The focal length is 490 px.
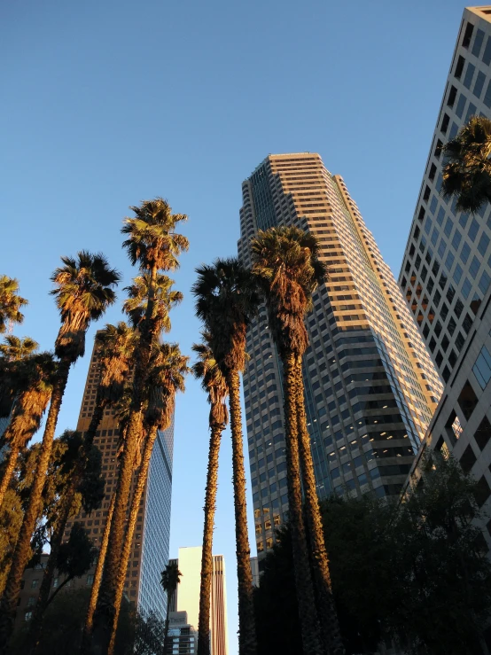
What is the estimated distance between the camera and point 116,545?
19.4 m

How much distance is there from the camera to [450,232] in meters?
58.5

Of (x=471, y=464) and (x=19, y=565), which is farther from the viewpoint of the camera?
(x=471, y=464)

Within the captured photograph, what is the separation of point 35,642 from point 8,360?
1777cm

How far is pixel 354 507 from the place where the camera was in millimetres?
29906

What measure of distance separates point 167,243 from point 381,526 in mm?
19489

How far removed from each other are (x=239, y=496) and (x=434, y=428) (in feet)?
80.2

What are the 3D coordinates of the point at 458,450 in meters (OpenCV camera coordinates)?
(15.36, 8.88, 35.12)

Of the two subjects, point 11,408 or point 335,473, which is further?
point 335,473

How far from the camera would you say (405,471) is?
7088cm

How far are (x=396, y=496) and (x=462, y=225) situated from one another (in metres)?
34.7

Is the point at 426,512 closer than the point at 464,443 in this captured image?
Yes

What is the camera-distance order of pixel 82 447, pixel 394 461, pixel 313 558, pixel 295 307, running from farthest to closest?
pixel 394 461, pixel 82 447, pixel 295 307, pixel 313 558

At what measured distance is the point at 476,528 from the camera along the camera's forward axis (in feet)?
82.6

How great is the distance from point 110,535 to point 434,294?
188ft

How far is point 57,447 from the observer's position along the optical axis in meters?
34.2

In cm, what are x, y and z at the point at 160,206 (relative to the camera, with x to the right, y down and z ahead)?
(-500, -718, 2881)

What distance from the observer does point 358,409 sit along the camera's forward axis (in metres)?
78.6

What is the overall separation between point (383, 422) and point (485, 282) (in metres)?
31.5

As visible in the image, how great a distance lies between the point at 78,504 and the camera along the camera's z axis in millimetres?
33250

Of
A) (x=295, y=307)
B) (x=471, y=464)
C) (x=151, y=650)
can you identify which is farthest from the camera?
(x=151, y=650)

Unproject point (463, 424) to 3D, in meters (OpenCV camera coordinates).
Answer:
(15.37, 6.82, 34.44)

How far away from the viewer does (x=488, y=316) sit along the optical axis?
3039 cm
